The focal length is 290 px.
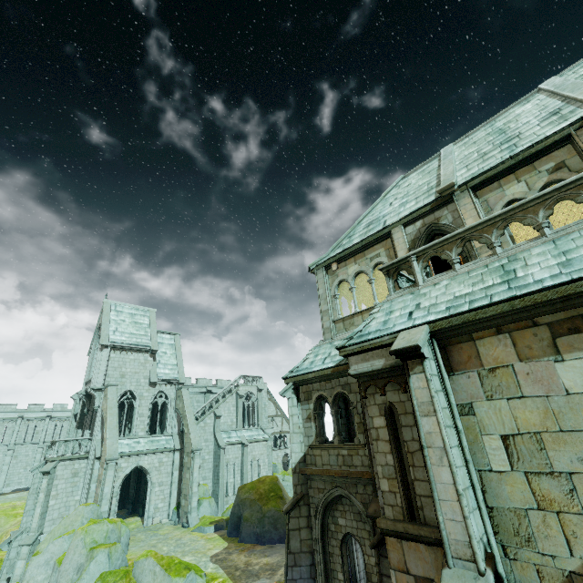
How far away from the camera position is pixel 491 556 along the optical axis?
5051 mm

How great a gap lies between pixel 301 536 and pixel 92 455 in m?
23.3

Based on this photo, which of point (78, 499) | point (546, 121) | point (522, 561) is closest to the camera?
point (522, 561)

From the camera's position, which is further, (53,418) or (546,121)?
(53,418)

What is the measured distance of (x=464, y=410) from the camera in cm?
629

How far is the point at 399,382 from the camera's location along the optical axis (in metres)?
7.46

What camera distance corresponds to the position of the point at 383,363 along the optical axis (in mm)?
7699

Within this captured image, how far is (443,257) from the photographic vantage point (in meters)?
8.38

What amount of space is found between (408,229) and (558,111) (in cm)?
604

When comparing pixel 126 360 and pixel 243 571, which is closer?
pixel 243 571

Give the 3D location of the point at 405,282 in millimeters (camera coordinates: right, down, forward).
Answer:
(4084, -309, 10414)

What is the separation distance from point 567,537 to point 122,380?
32.5 metres

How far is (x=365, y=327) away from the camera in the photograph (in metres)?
8.73

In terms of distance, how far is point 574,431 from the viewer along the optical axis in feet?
16.5

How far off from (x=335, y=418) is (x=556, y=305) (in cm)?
807

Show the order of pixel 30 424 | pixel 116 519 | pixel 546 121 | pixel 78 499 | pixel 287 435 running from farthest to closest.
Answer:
pixel 30 424, pixel 287 435, pixel 78 499, pixel 116 519, pixel 546 121

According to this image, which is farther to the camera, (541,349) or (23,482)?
(23,482)

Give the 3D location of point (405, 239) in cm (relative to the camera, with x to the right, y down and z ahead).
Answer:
(465, -213, 1185)

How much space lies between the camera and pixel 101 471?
22344mm

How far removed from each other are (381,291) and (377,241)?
449 centimetres

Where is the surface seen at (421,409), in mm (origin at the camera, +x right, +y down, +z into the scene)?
(2769, 2517, 6219)

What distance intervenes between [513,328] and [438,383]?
1889 millimetres

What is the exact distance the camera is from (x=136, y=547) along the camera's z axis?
2052 cm
